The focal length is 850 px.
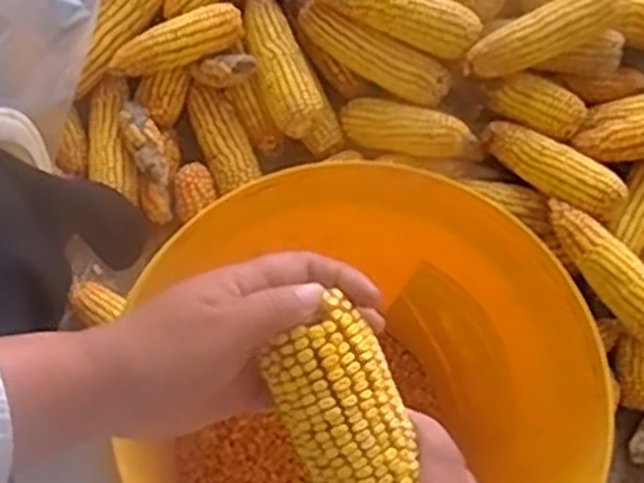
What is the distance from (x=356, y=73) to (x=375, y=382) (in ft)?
1.893

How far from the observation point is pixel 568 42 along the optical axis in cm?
86.9

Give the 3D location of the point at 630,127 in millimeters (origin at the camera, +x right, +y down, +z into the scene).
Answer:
(304, -112, 895)

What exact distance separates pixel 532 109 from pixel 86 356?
63.9 centimetres

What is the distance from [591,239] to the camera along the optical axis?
839mm

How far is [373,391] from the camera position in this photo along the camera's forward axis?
0.383 meters

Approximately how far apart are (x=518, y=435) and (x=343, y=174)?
0.241m

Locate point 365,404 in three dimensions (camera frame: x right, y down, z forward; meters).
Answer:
(0.019, 0.073, 0.379)

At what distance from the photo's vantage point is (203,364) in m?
0.360

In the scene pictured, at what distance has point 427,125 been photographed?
2.840ft

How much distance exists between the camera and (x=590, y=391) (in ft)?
1.758

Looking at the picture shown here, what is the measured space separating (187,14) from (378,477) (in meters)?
0.613

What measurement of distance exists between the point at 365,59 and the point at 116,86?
262mm

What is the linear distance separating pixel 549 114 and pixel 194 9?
0.374 metres

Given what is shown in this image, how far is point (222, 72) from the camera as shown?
34.18 inches

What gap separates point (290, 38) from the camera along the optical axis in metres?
0.889

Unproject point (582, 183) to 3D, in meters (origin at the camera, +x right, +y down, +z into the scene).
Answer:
(0.246, -0.054, 0.853)

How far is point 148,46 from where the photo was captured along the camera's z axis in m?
0.860
